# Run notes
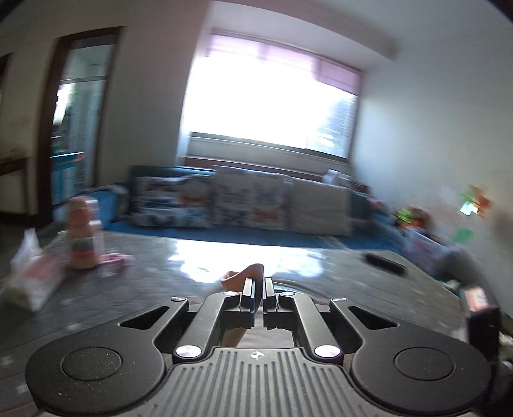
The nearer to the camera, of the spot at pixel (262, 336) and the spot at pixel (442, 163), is the spot at pixel (262, 336).
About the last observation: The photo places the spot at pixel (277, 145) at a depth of 9.0 ft.
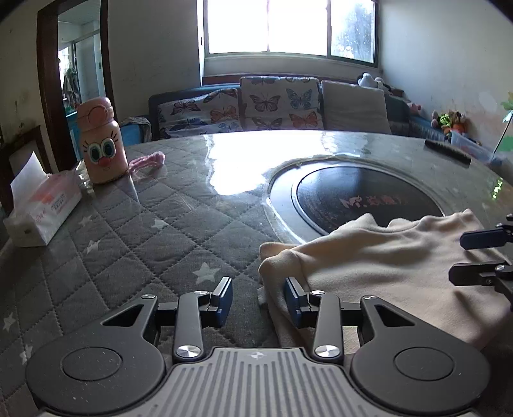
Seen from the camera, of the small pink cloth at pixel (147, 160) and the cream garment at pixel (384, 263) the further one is the small pink cloth.
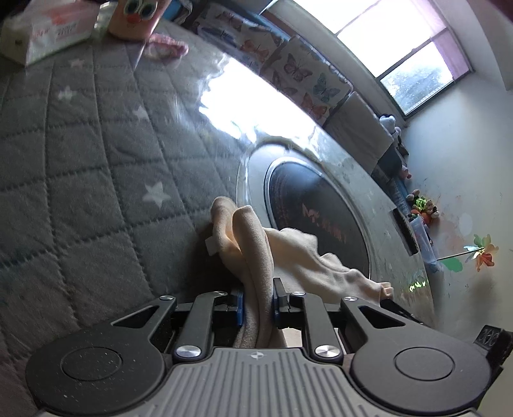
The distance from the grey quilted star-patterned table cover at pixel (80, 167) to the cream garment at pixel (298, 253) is 0.6 ft.
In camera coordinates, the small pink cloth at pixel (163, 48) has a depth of 0.9 ft.
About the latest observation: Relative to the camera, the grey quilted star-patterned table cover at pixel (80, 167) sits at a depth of 0.5 ft.
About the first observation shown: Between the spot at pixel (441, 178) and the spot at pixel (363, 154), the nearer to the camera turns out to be the spot at pixel (441, 178).
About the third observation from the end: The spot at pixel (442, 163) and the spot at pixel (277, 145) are 6.1 ft apart.
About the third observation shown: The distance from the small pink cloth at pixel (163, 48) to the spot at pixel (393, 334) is 1.4 ft.
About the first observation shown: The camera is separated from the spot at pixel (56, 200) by 7.3 ft.
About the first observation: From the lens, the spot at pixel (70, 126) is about 9.0 ft away.
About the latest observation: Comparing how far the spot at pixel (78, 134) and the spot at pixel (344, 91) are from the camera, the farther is the spot at pixel (344, 91).
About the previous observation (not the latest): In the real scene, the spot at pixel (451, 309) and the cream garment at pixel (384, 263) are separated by 0.2 ft, point to point.
